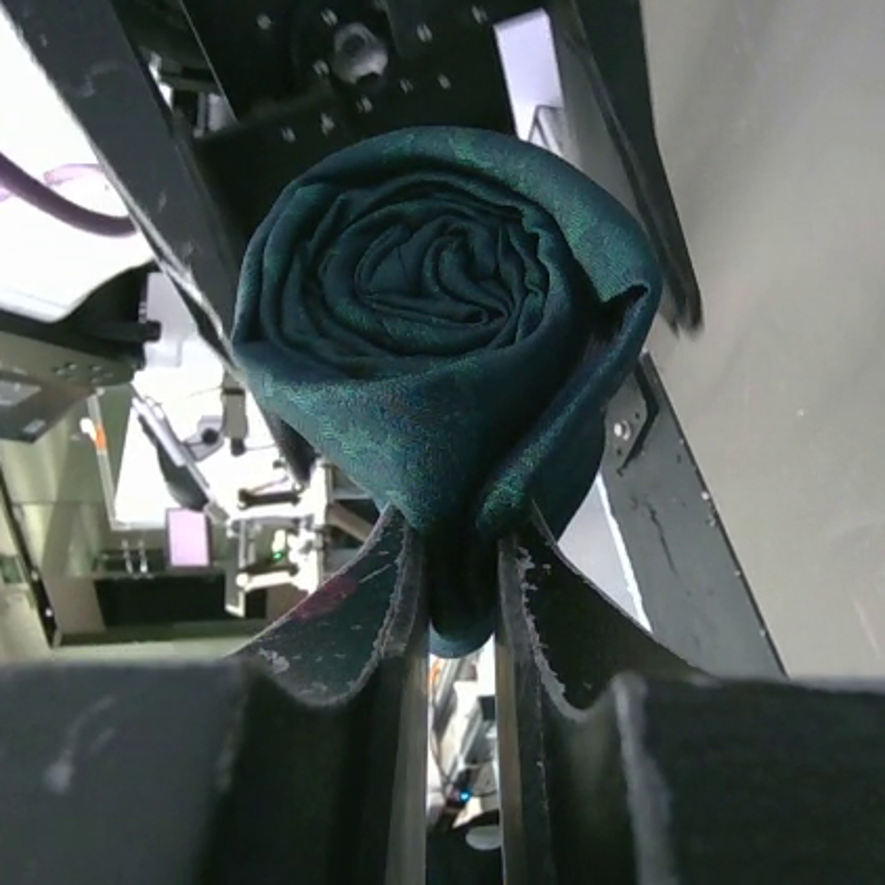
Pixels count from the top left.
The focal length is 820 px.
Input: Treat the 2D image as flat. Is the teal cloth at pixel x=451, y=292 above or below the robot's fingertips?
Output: above
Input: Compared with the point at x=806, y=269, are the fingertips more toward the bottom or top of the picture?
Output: bottom
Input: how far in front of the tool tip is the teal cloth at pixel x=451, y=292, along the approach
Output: 19 millimetres
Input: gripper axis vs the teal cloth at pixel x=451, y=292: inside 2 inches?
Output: yep
